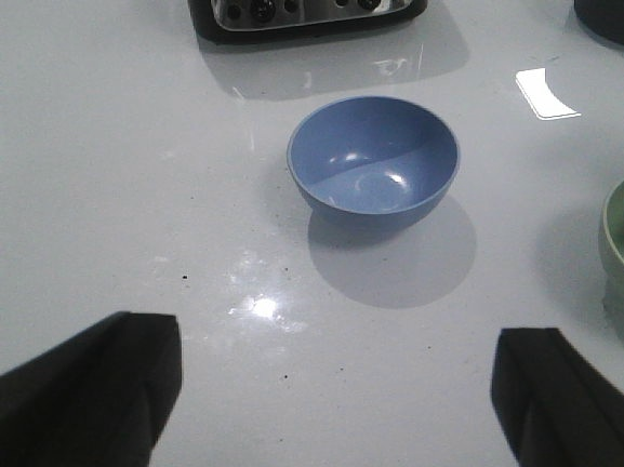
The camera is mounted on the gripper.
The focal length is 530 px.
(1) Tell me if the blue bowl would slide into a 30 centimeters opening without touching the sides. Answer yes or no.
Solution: yes
